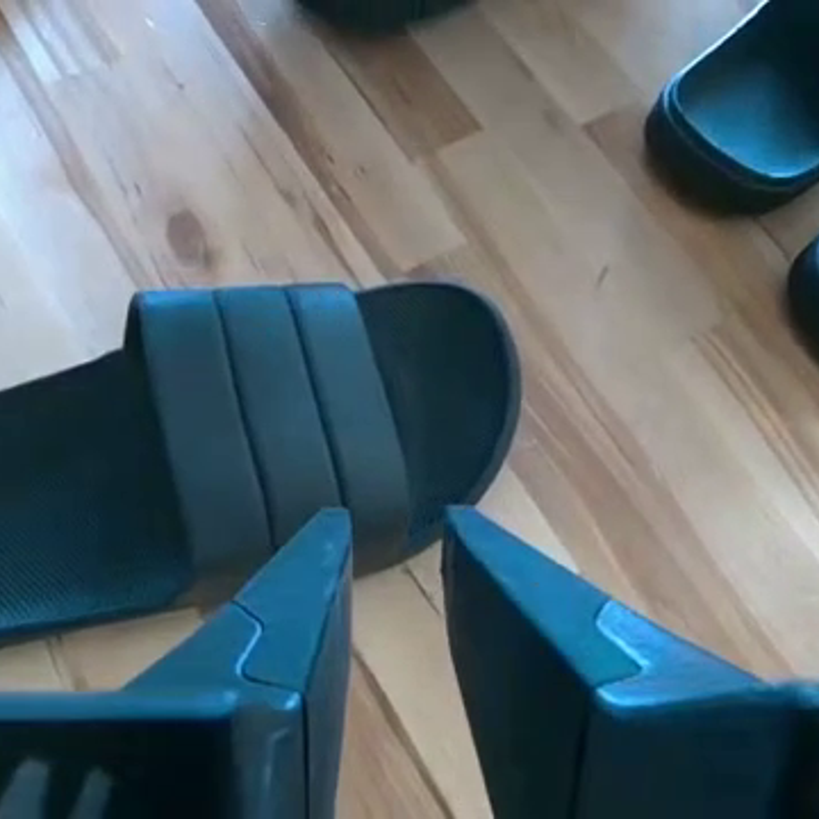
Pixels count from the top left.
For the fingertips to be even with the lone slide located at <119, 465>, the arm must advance 133mm.
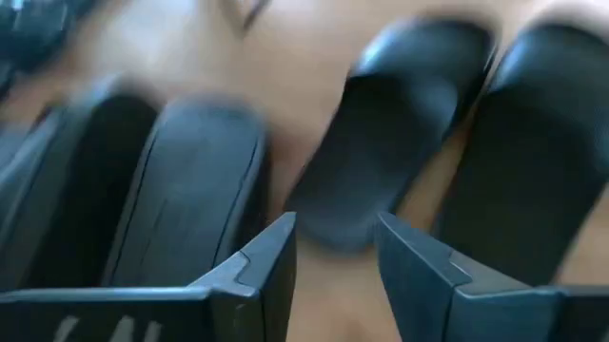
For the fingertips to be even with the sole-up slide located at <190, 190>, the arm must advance 112mm.
